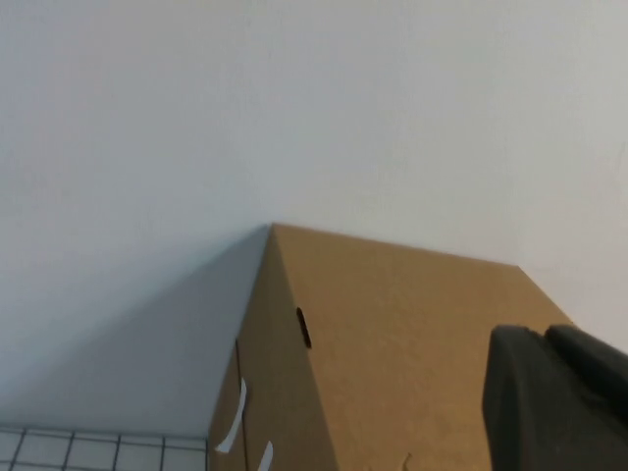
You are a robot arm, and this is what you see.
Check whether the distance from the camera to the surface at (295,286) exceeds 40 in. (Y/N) N.
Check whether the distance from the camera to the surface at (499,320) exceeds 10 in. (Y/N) Y.
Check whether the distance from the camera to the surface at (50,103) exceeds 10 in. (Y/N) Y.
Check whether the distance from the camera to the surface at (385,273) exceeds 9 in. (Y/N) Y.
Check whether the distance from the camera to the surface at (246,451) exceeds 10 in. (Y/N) Y.
